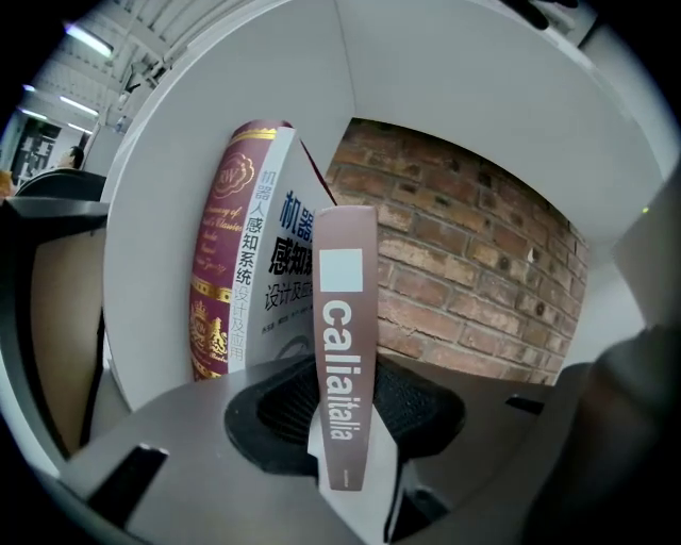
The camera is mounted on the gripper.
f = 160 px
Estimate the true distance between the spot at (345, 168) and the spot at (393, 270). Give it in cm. Approx. 25.0 cm.
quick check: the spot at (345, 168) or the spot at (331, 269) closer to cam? The spot at (331, 269).
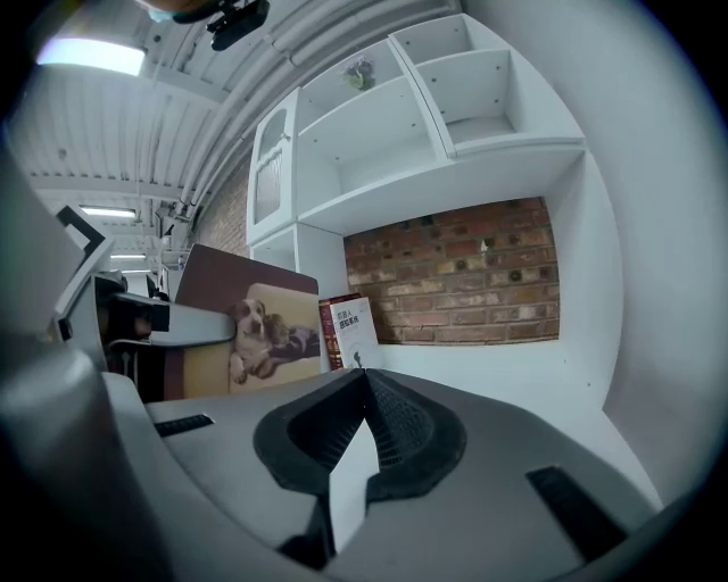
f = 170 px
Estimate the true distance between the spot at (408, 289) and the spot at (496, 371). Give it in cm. Approx. 40.7 cm.
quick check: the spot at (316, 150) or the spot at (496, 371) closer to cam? The spot at (496, 371).
